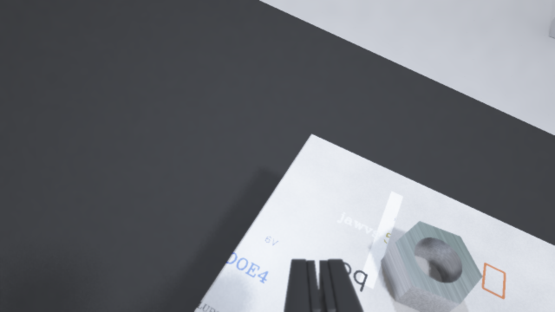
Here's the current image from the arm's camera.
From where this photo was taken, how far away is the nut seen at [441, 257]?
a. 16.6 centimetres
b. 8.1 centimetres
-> a. 16.6 centimetres
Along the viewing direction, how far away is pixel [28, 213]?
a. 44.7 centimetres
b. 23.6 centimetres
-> b. 23.6 centimetres
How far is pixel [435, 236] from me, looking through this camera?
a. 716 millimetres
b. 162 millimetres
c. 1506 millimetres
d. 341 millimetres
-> b. 162 millimetres
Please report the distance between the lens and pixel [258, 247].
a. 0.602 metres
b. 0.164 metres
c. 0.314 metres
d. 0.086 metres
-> b. 0.164 metres
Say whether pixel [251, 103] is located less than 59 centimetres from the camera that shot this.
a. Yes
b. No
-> a. Yes
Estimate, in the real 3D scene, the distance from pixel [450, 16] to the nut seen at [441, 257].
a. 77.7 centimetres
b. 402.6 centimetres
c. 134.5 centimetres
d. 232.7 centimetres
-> d. 232.7 centimetres
